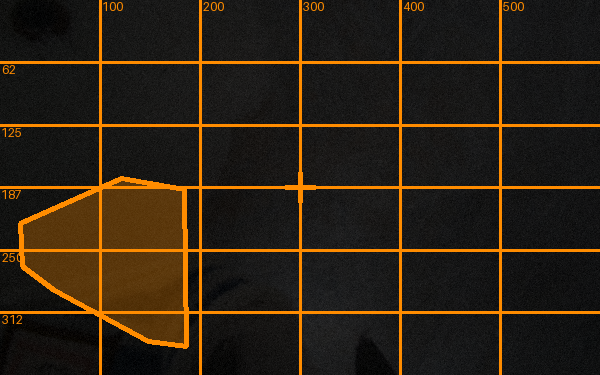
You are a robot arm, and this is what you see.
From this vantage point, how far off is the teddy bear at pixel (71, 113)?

~11.2 cm

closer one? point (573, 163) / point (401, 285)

Point (401, 285)

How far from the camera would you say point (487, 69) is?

~26.2 cm

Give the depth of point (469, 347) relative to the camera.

~24.8 cm

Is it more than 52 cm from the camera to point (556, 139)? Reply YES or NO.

NO

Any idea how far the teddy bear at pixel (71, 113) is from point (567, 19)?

~41.5 cm

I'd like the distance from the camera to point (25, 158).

~10.5 cm

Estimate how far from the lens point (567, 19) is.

~29.3 cm

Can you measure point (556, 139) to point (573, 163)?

~3.0 cm

